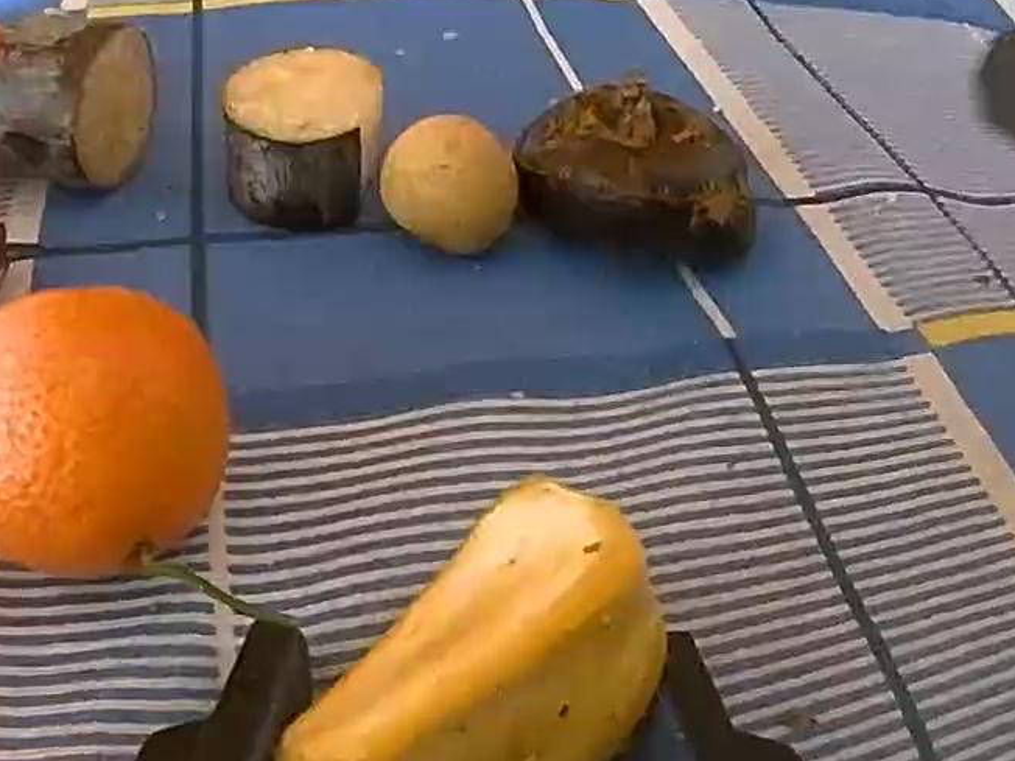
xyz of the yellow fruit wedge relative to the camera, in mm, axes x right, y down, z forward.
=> (2, 30, 92)
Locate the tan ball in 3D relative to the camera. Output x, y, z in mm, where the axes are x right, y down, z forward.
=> (-2, -39, 169)
